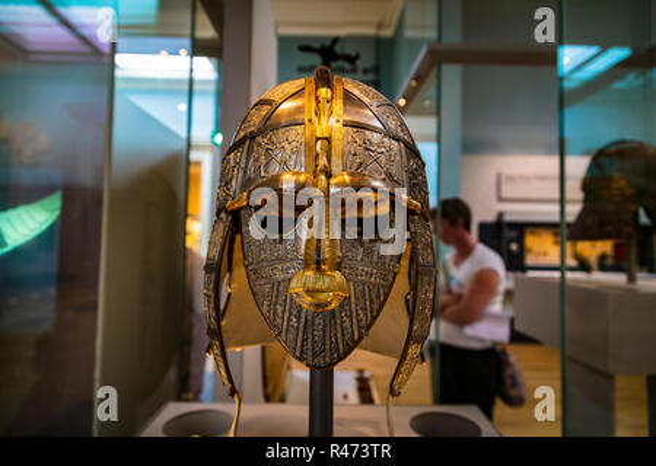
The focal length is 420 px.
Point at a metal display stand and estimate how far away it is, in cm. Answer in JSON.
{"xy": [321, 402], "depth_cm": 47.4}
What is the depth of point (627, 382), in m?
0.635
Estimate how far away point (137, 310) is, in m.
0.692
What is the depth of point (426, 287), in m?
0.440
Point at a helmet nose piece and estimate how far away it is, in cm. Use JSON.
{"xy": [318, 289], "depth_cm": 37.9}
